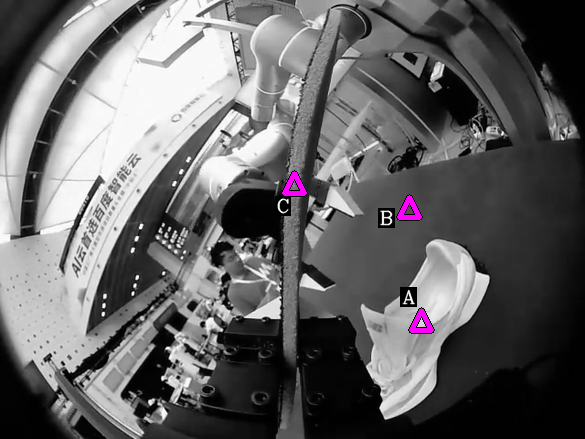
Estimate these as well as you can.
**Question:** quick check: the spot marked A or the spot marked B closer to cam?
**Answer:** spot marked A

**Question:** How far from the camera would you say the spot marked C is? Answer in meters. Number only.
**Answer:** 0.061

